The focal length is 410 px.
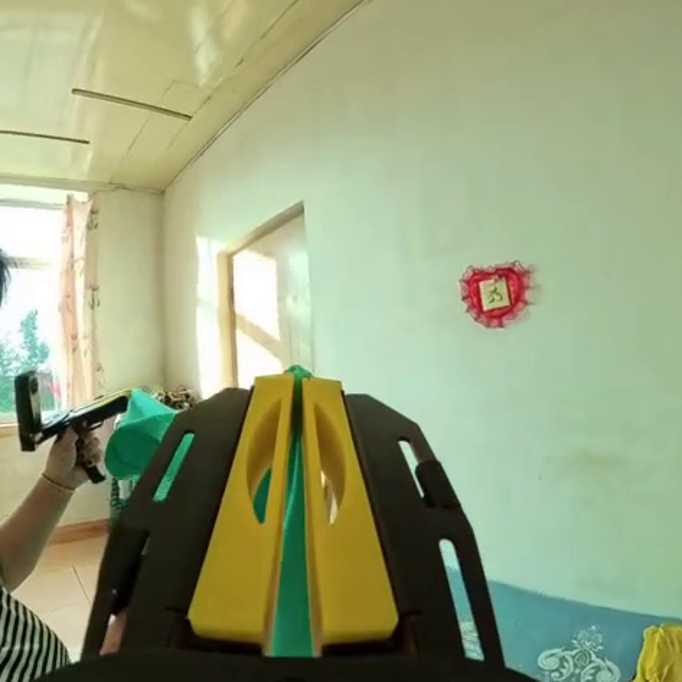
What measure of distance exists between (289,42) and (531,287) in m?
2.572

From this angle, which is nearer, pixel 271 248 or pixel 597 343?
pixel 597 343

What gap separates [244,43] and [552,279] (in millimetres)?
2746

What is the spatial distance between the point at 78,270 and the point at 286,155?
111.14 inches

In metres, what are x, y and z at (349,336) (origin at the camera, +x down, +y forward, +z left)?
(-0.029, 2.495, -0.055)

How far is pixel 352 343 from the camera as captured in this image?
247.4 cm

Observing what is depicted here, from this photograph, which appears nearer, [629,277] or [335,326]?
[629,277]

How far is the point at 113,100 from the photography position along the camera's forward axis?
2928 mm

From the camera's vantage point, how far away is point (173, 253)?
4.550m

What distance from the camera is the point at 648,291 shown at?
1.337 meters

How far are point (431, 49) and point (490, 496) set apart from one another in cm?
238.1

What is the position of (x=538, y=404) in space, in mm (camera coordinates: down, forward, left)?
(255, 1654, -865)

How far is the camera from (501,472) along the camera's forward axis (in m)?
1.757

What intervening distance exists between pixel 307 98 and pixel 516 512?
2974 millimetres

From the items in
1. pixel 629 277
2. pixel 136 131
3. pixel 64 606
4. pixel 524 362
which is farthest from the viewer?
pixel 136 131

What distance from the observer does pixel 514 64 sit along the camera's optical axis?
1659 millimetres

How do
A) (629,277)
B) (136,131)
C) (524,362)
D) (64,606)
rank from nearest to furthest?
(629,277) → (524,362) → (64,606) → (136,131)

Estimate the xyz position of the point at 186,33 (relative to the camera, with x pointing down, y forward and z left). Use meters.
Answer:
(-2.296, 2.399, 1.047)

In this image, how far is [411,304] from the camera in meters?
2.161

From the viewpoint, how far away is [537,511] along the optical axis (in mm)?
1614

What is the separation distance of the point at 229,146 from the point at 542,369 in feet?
11.055

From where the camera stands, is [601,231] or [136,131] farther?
[136,131]

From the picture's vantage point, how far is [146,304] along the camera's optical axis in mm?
4544
